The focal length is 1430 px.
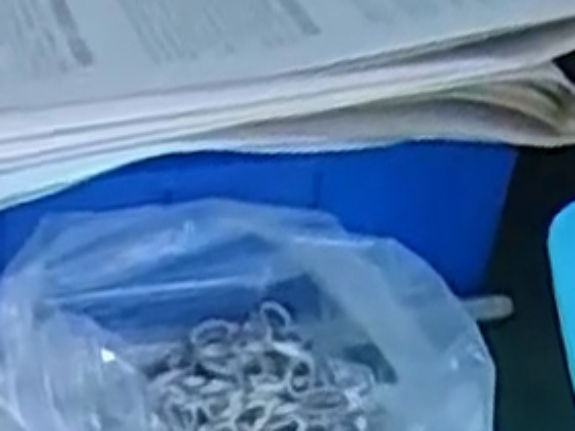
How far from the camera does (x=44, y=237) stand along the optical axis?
42.4 centimetres

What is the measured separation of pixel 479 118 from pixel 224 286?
0.331 feet

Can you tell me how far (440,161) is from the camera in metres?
0.49

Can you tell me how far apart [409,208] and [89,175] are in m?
0.13

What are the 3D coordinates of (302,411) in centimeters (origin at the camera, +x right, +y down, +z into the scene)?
(0.5, 6.0, 43.9)

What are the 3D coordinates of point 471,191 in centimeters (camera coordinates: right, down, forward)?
(6.5, -0.8, 50.5)

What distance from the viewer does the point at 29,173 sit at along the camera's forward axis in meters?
0.41

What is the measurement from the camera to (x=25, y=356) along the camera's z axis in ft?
1.37

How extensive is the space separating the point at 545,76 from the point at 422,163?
0.05 metres

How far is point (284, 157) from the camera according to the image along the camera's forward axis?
462mm

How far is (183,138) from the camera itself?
1.451ft

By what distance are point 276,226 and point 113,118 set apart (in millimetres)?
73

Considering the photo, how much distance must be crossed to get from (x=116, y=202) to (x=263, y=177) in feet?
0.17

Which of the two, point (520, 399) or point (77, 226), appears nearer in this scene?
point (77, 226)

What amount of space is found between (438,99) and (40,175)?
0.13 metres

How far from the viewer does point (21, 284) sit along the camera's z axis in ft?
1.38

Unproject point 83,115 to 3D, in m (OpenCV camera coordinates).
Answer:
(-0.061, -0.029, 0.425)

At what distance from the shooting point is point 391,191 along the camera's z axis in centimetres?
49.2

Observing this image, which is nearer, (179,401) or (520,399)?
(179,401)

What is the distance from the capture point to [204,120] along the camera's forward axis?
0.44 metres
